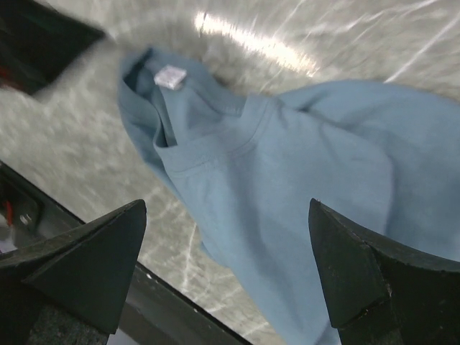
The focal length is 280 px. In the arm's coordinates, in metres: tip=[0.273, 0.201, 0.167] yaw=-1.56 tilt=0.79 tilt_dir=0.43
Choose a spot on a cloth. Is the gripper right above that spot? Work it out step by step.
Cloth: pixel (369, 149)
Spot straight below the gripper: (278, 173)
Error right in the picture ≈ 0.072 m
Error up in the picture ≈ 0.022 m
Picture right, in the arm's axes = (cos(yaw), sin(yaw)) = (cos(-1.56), sin(-1.56)) = (0.011, -1.000)
Picture up, in the arm's axes = (-sin(yaw), cos(yaw)) = (1.000, 0.011)
Move = error right × picture right + error up × picture up = 0.072 × (0.011, -1.000) + 0.022 × (1.000, 0.011) = (0.023, -0.072) m
New position = tip + move = (0.273, 0.201) + (0.023, -0.072) = (0.296, 0.129) m
Length of the move = √(0.023² + (-0.072)²) = 0.076 m
Lined up (within 0.02 m)? 0.076 ≥ 0.02, so no
